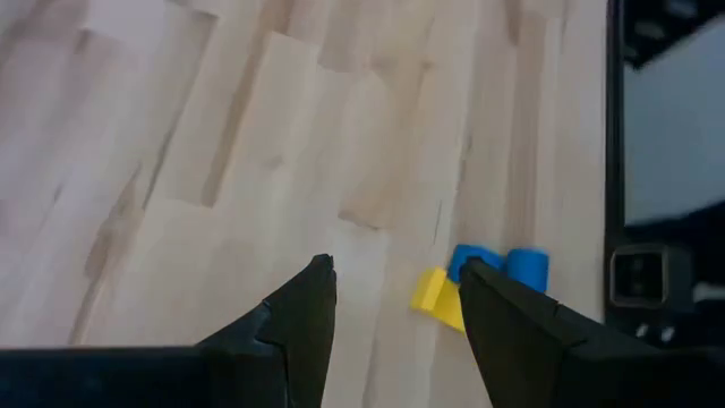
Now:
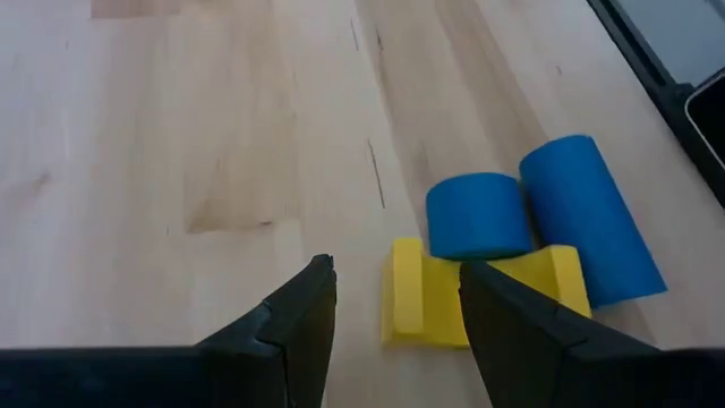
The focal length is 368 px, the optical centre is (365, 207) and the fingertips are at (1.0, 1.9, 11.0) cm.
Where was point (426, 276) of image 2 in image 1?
[440, 288]
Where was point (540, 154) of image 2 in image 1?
[519, 255]
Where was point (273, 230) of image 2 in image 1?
[378, 235]
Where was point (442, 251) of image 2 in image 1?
[452, 280]
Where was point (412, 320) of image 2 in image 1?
[429, 304]
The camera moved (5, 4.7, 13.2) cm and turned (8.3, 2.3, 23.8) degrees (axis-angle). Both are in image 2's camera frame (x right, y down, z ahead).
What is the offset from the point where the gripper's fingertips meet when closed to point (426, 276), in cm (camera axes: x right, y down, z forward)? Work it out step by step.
Same point in image 1: (440, 288)
Lens distortion: small
Without the rotation = (440, 288) rotated by (-8.3, -2.3, -23.8) degrees = (466, 308)
Shift in x = 466 - 426 = 40 px
Pixels from centre = 466 - 365 = 101 px
Depth = (focal length * move right - pixels from centre * move ahead) / shift = (368 * 5 - 101 * 13.2) / 40 = (1840 - 1333.2) / 40 = 506.8 / 40 = 12.7 cm
Right of the camera = (x - centre x) * depth / focal length = (426 - 365) * 12.7 / 368 = 2.1 cm
Down from the camera = (y - centre y) * depth / focal length = (276 - 207) * 12.7 / 368 = 2.4 cm
Offset = (right, down, depth) - fingertips = (2.1, 2.4, 12.7) - (1.0, 1.9, 11.0) = (1.1, 0.5, 1.7) cm
Between the fingers? no
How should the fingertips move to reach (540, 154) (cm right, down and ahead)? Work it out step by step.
Same point in image 1: (519, 255)
Lens distortion: small
Without the rotation = (519, 255) rotated by (-8.3, -2.3, -23.8) degrees = (522, 244)
Shift in y = 244 - 154 = 90 px
Pixels from centre = 244 - 207 = 37 px
Depth = (focal length * move down - pixels from centre * move ahead) / shift = (368 * 4.7 - 37 * 13.2) / 90 = (1729.6 - 488.4) / 90 = 1241.2 / 90 = 13.8 cm
Right of the camera = (x - centre x) * depth / focal length = (540 - 365) * 13.8 / 368 = 6.6 cm
Down from the camera = (y - centre y) * depth / focal length = (154 - 207) * 13.8 / 368 = -2.0 cm
Offset = (right, down, depth) - fingertips = (6.6, -2.0, 13.8) - (1.0, 1.9, 11.0) = (5.6, -3.9, 2.8) cm
Between the fingers? no
